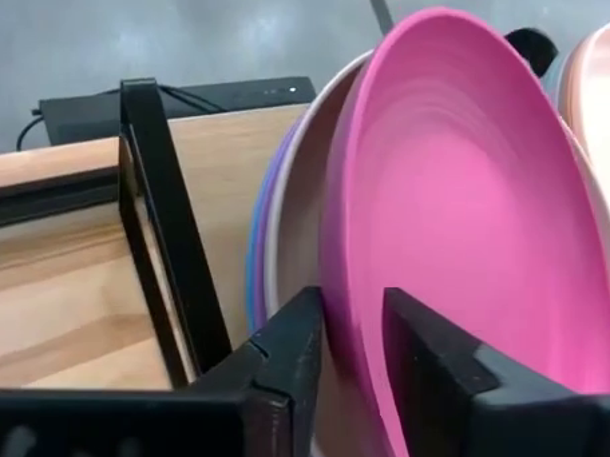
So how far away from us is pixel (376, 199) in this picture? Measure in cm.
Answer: 15.6cm
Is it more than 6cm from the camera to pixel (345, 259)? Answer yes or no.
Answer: Yes
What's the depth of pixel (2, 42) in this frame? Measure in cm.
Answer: 107.8cm
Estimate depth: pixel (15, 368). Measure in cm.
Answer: 25.7cm
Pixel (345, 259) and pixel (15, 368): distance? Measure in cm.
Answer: 25.1cm
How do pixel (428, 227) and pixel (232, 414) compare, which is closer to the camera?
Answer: Pixel (232, 414)
